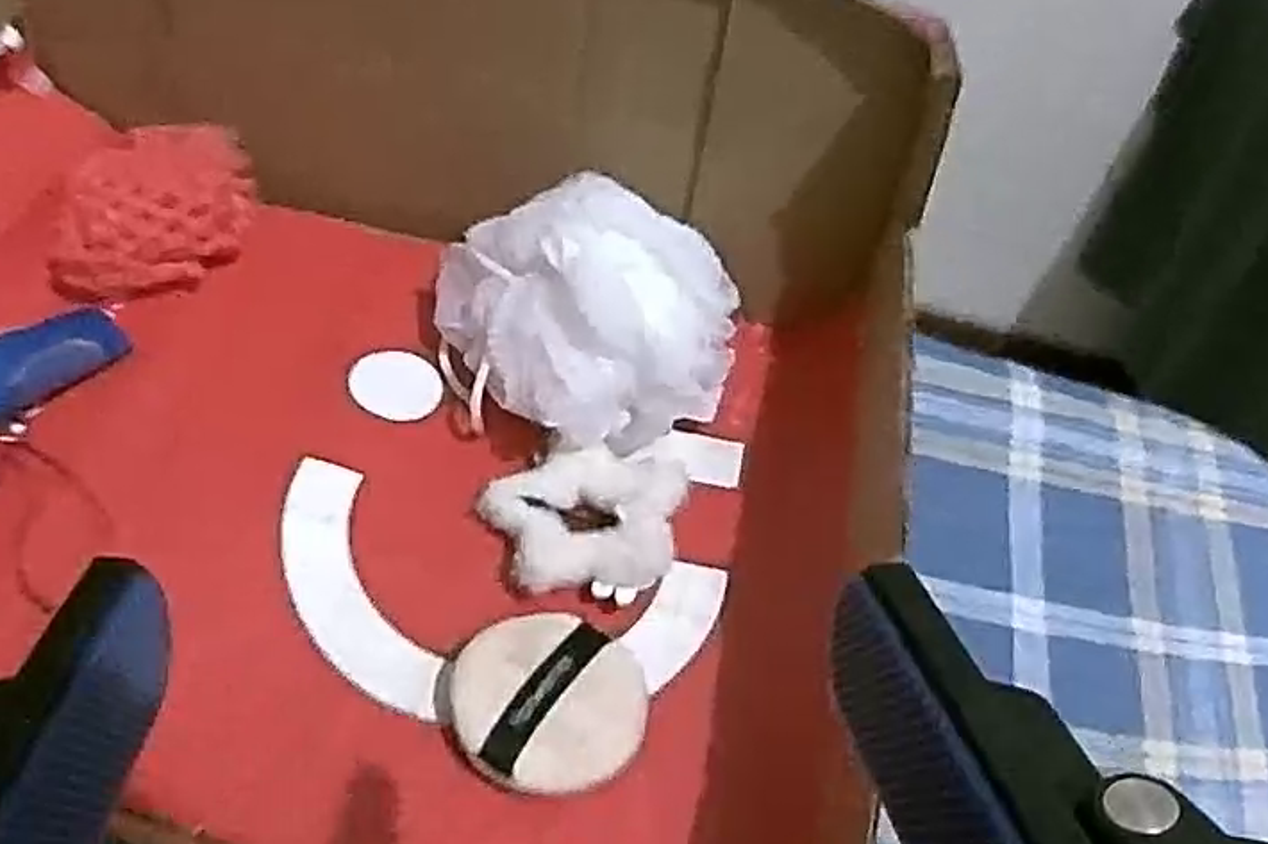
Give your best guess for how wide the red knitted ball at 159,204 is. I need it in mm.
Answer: 74
